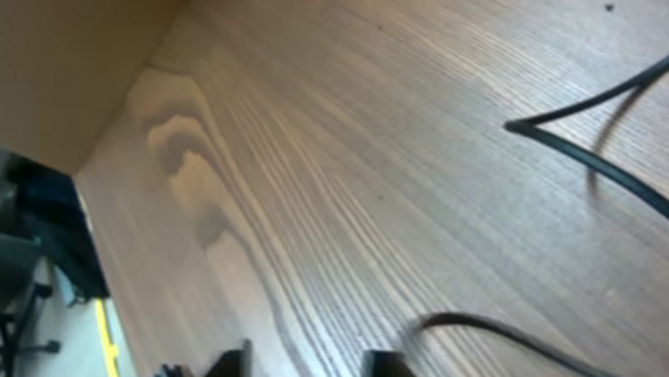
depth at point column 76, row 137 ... 0.764 m.
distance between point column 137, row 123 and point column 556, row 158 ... 0.540 m.
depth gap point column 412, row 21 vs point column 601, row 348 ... 0.157 m.
